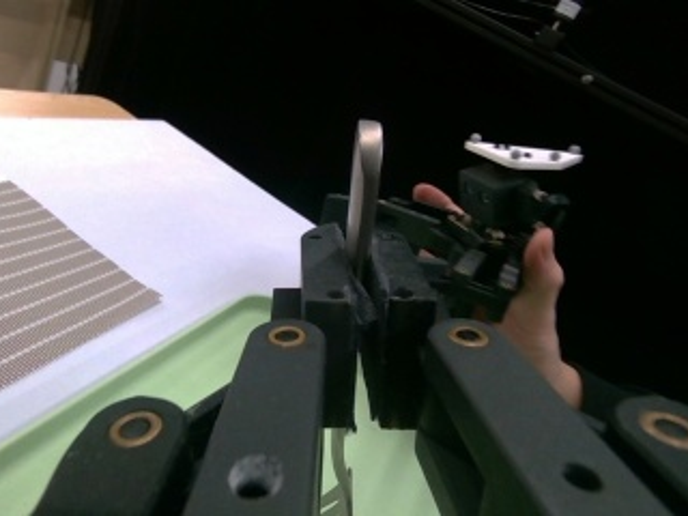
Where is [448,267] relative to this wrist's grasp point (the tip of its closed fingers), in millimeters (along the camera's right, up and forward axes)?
(56, -3, 147)

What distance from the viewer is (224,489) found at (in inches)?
1.82

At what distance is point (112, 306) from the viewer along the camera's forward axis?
0.922ft

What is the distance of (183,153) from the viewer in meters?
0.544

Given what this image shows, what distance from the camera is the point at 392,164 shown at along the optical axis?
1.110 meters

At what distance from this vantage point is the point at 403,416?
88 millimetres

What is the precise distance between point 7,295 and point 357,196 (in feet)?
0.802

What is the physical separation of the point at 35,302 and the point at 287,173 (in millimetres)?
979

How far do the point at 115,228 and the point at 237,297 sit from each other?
115 millimetres

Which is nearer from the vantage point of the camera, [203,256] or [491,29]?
[203,256]

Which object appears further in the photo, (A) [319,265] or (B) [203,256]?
(B) [203,256]

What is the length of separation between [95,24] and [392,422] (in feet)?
5.285

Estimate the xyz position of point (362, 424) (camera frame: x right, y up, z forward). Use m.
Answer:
(0.012, -0.111, 0.313)

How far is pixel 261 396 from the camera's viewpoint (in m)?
0.060

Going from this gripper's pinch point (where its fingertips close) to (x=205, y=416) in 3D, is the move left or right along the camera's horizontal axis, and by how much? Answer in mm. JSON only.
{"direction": "left", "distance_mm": 20}

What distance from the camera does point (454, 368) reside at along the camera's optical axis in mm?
68

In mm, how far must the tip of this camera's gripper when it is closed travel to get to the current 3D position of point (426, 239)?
215

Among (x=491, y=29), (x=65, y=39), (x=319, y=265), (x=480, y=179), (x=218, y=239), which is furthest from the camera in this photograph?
(x=65, y=39)

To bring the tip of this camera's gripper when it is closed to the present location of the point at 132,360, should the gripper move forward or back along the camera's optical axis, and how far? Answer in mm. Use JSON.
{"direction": "forward", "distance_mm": 142}

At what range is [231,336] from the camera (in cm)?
31.4

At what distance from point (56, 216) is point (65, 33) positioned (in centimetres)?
171.2

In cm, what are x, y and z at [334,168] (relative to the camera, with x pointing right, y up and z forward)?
(-2.6, 22.0, 115.4)

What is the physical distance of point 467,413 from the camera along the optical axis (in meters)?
0.063

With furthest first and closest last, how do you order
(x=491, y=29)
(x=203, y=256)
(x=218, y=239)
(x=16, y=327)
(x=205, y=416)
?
1. (x=491, y=29)
2. (x=218, y=239)
3. (x=203, y=256)
4. (x=16, y=327)
5. (x=205, y=416)

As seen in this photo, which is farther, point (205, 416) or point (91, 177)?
point (91, 177)

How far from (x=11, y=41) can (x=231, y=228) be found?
1.598m

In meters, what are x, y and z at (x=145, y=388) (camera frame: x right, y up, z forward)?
(-0.106, -0.070, 0.240)
